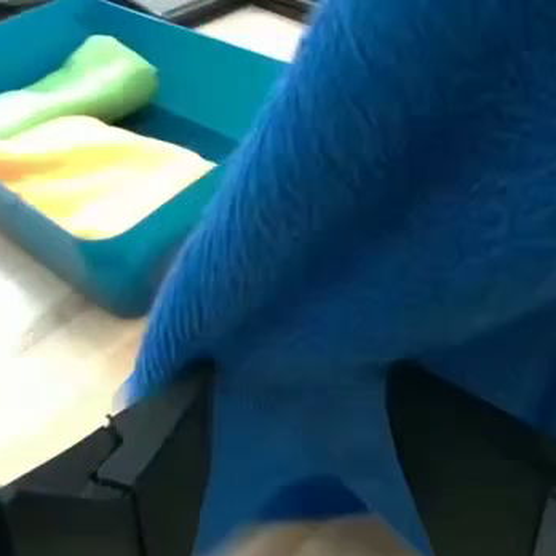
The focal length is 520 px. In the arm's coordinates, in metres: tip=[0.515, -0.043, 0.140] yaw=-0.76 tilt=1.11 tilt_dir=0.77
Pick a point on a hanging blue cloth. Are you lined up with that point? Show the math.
Hanging blue cloth: at (507, 210)
Spot straight below the gripper: (302, 382)
Gap right in the image ≈ 0.023 m
Gap up in the image ≈ -0.001 m
Image right, in the arm's axes = (cos(yaw), sin(yaw)) = (cos(-0.76), sin(-0.76)) = (0.725, -0.689)
Image up, in the arm's axes = (-sin(yaw), cos(yaw)) = (0.689, 0.725)
Move = gap right * image right + gap up * image up = 0.023 * (0.725, -0.689) + (-0.001) * (0.689, 0.725) = (0.016, -0.017) m
Goal = tip + move = (0.515, -0.043) + (0.016, -0.017) = (0.531, -0.060) m
Distance to move = sqrt(0.016^2 + (-0.017)^2) = 0.023 m
Lined up (within 0.02 m)? 0.023 >= 0.02, so no
